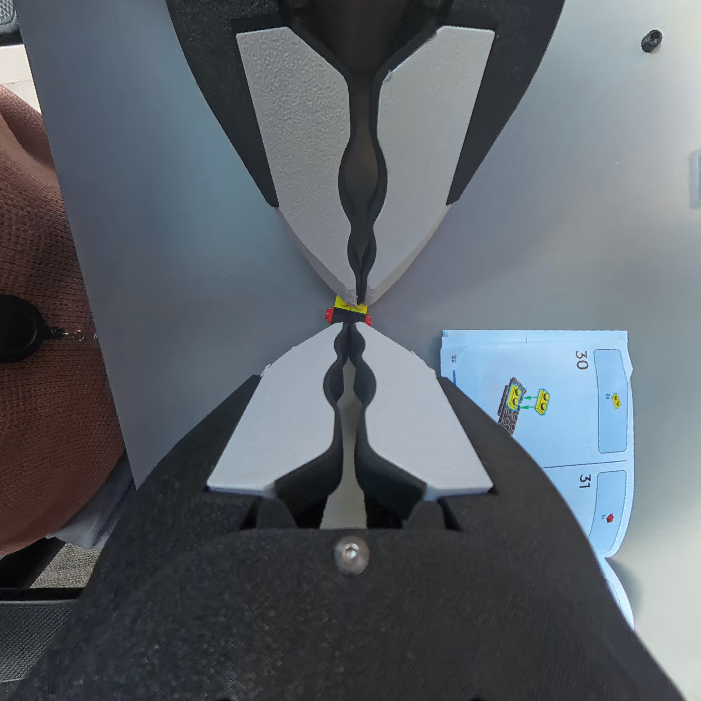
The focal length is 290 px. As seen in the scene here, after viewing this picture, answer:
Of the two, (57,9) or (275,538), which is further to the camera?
(57,9)

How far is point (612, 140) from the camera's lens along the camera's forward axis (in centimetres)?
15.0

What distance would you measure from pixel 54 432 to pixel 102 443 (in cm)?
4.5

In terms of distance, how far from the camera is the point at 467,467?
0.068 meters

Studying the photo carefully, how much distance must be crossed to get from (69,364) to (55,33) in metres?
0.162

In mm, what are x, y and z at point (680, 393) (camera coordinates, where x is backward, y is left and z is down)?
(-167, -187, 24)

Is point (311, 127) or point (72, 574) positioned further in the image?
point (72, 574)

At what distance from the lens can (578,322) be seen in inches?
6.31

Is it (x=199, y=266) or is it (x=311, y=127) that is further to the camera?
(x=199, y=266)

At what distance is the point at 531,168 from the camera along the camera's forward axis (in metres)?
0.150

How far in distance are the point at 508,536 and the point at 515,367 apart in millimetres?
114

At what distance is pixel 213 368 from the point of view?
15.5 cm

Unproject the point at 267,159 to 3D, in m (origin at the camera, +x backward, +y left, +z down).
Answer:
(-0.089, 0.025, -0.058)

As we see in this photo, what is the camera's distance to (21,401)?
0.511 ft

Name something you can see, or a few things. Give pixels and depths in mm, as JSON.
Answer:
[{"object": "black screw", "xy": [652, 39], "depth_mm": 143}, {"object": "assembly", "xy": [349, 313], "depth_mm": 144}]

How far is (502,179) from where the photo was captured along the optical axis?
0.150m

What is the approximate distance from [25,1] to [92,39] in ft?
0.102

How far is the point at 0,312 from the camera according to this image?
0.431 feet
